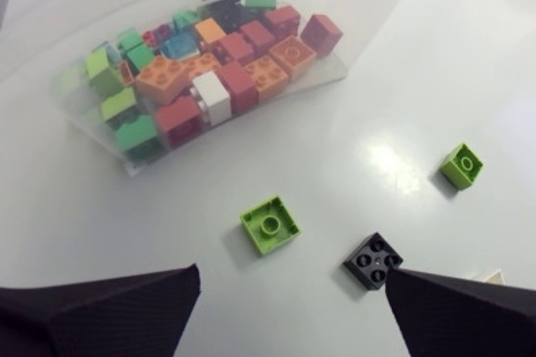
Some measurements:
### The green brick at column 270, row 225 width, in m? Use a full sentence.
The green brick at column 270, row 225 is roughly 0.033 meters across.

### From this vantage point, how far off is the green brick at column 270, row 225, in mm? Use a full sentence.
The z-distance from the camera to the green brick at column 270, row 225 is 221 millimeters.

